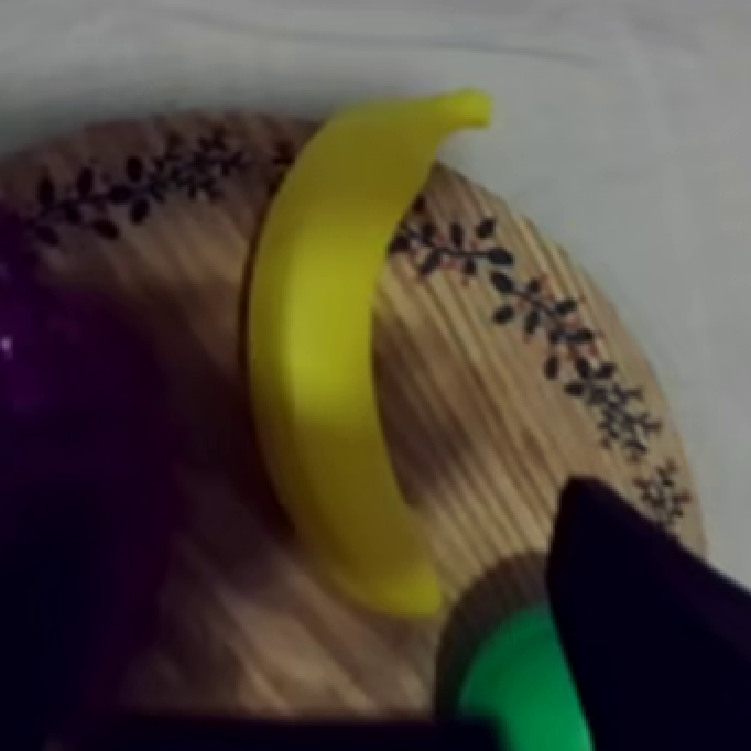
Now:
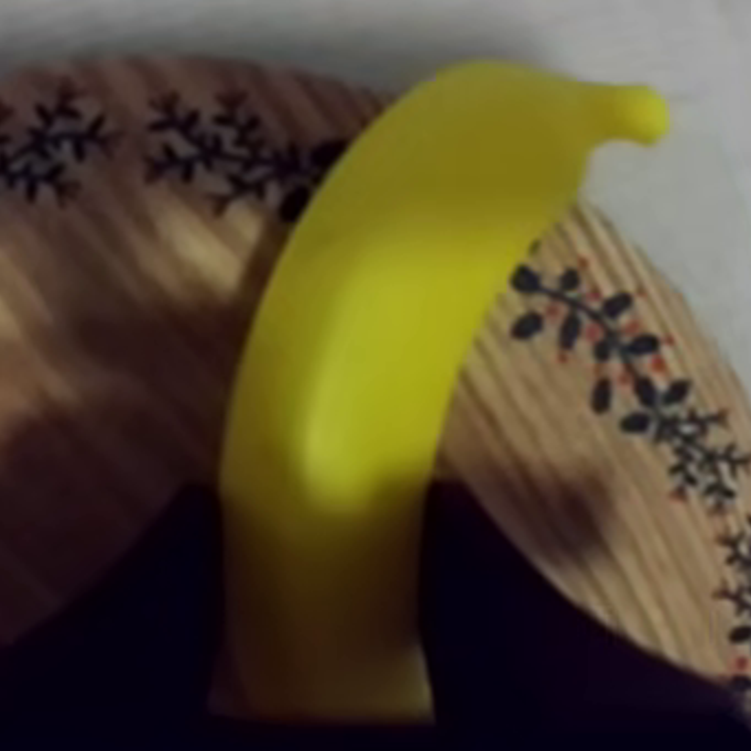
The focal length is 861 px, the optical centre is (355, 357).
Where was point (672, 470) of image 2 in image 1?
[600, 426]
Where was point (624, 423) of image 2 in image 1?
[567, 388]
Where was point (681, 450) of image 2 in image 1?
[607, 412]
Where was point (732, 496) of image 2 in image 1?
[644, 451]
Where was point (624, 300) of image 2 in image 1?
[570, 304]
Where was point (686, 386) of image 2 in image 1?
[612, 367]
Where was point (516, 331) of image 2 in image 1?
[495, 317]
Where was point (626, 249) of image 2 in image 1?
[574, 270]
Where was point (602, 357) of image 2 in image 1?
[553, 341]
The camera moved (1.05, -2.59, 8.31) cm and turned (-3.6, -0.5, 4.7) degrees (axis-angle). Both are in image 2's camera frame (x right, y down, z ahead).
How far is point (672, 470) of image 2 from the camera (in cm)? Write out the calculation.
Same point in image 1: (600, 426)
Lens distortion: too large to triangulate
Depth ≈ 17.4 cm
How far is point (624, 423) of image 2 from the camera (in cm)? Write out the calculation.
Same point in image 1: (567, 388)
Lens distortion: too large to triangulate
Depth ≈ 17.1 cm
